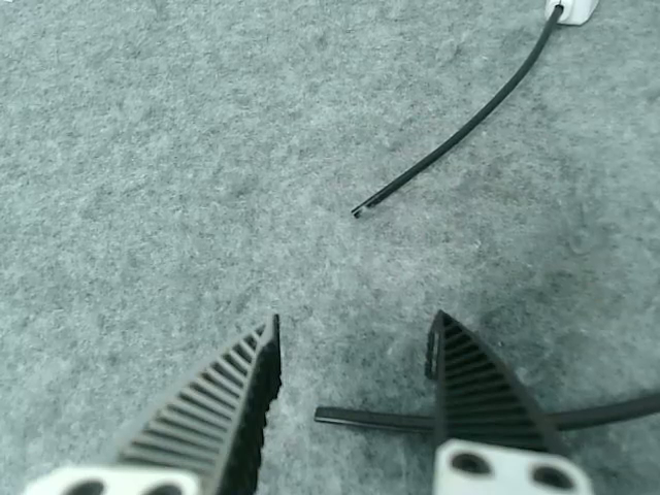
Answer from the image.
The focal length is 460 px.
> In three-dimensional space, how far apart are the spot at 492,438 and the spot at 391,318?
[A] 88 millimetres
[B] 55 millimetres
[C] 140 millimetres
[A]
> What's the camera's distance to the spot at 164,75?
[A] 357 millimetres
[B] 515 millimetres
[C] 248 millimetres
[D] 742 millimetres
[C]
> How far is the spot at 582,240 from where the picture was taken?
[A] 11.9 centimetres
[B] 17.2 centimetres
[B]
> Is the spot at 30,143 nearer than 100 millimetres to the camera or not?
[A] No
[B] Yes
[A]
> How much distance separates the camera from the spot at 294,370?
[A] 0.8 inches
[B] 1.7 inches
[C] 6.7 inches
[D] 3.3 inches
[C]
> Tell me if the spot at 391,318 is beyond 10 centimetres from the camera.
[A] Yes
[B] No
[A]
